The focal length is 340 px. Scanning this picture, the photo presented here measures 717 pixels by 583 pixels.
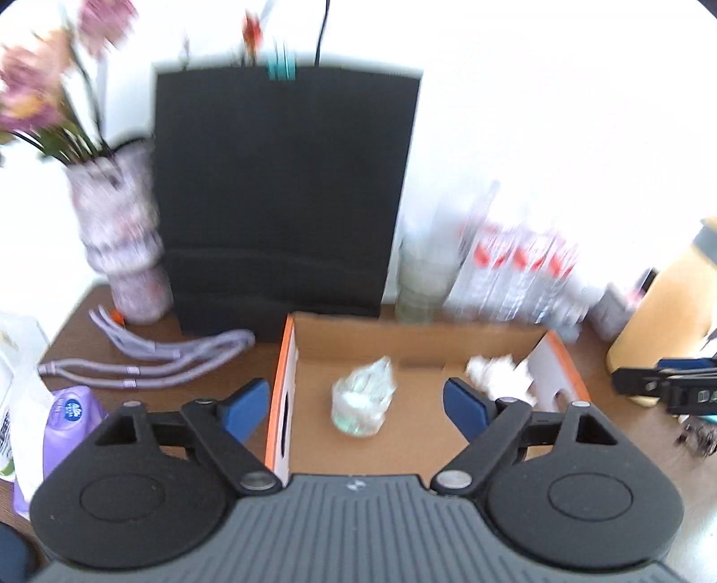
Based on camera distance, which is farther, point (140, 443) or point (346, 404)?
point (346, 404)

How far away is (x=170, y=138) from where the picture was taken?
0.258 meters

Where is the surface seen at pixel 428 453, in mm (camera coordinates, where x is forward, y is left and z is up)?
(318, -74, -159)

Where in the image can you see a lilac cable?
[166,368]

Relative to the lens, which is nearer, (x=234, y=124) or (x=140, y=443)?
(x=140, y=443)

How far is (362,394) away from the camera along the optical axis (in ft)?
1.012

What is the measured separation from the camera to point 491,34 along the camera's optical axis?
0.910ft

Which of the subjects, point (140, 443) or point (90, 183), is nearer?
point (140, 443)

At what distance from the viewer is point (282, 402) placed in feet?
0.912

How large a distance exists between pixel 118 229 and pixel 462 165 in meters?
0.424

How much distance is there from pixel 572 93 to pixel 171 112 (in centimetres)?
47.5

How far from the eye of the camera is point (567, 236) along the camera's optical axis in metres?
0.406

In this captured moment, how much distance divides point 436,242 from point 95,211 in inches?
17.27

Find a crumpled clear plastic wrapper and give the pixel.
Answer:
(363, 396)

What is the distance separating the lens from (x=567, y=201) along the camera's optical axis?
39.6 centimetres

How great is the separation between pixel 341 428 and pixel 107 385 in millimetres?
286

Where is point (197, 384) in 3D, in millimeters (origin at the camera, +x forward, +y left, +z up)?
(348, 184, -96)

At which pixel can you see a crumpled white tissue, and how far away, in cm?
(498, 372), 37.0 cm

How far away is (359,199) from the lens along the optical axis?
0.301 meters

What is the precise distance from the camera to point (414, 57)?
0.304m
